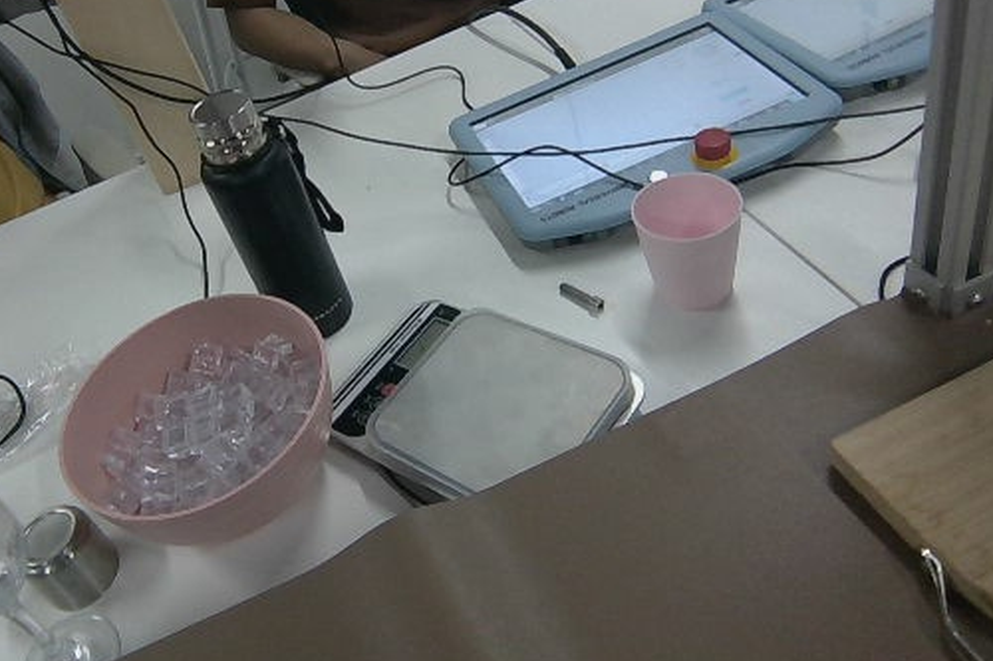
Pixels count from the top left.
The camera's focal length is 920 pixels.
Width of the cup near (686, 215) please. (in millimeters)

About 65 millimeters.

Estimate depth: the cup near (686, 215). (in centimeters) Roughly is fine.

Roughly 69 centimeters from the viewpoint.

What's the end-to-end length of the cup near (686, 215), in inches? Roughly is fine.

That's around 4 inches.

